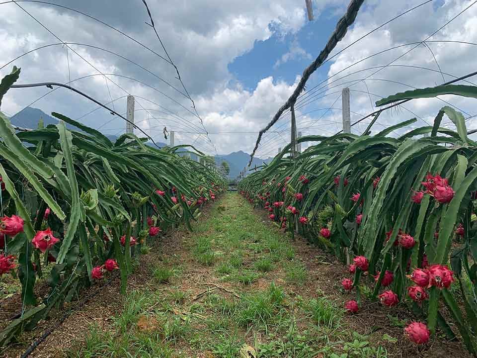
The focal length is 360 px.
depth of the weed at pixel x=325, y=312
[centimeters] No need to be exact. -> 385 centimeters.
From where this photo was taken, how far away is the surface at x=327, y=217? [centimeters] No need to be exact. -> 492 centimeters.
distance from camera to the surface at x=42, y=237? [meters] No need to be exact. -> 2.82 meters.
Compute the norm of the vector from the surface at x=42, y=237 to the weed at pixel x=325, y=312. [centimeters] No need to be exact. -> 283 centimeters.
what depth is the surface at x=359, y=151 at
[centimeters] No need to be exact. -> 425 centimeters.
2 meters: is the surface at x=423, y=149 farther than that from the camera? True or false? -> True.
